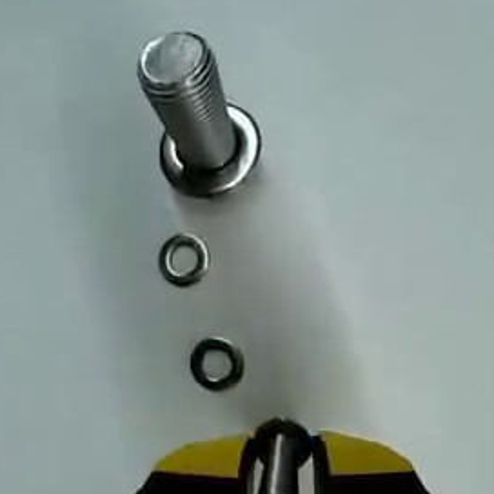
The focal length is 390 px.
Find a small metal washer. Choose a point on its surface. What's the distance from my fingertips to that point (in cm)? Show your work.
Where the fingertips would meet: pixel (297, 426), depth ≈ 12.8 cm
Small metal washer: pixel (184, 240), depth ≈ 14.1 cm
Ahead = object depth − fingertip depth = 14.1 − 12.8 = 1.3 cm
Right of the fingertips ≈ -4.1 cm
Down from the fingertips ≈ -6.6 cm
Distance = √(ahead² + right² + down²) = √(1.3² + (-4.1)² + (-6.6)²) = 7.9 cm
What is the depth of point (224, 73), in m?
0.15
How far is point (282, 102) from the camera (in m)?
0.15
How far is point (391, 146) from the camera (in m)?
0.14
